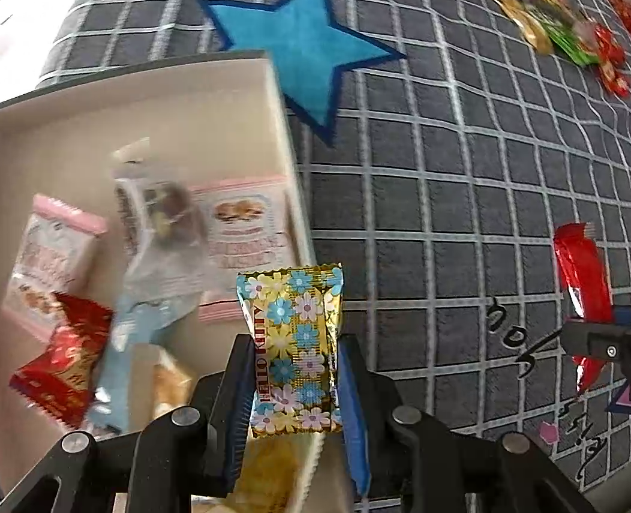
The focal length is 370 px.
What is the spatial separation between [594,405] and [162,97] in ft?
1.528

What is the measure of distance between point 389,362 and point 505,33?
407 millimetres

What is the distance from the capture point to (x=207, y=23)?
0.855 feet

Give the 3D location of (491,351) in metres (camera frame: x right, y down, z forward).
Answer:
(0.134, 0.072, 0.251)

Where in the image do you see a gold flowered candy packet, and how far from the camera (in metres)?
(294, 342), 0.118 metres

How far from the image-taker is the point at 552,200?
0.300 meters

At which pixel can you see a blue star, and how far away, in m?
[303,42], 0.275 m

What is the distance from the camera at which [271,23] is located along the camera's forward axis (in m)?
0.274

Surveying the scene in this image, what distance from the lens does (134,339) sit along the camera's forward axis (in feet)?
0.631

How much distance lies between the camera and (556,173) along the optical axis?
1.019 feet

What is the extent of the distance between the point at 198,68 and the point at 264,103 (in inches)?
2.14

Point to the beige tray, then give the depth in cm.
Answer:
(3, 180), 19.5 cm

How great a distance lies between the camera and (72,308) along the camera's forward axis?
0.609ft

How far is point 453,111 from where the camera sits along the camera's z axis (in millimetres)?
293

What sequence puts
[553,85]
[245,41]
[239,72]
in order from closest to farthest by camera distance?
1. [239,72]
2. [245,41]
3. [553,85]

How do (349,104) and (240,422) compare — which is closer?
(240,422)

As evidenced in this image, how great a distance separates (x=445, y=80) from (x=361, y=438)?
1.064 feet

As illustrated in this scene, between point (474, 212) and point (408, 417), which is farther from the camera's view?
point (474, 212)

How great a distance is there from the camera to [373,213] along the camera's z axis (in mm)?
253

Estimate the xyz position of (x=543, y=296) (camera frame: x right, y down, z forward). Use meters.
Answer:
(0.197, 0.035, 0.274)
